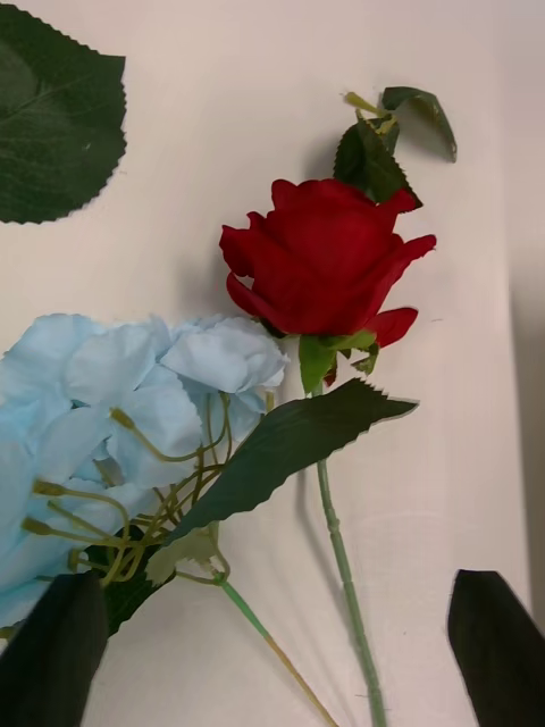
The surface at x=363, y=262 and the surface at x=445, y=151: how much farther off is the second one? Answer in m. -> 0.076 meters.
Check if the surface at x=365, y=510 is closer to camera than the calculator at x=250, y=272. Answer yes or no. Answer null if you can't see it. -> null
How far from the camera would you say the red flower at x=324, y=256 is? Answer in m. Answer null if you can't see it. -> 0.165 meters.
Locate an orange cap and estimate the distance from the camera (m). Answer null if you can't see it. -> null
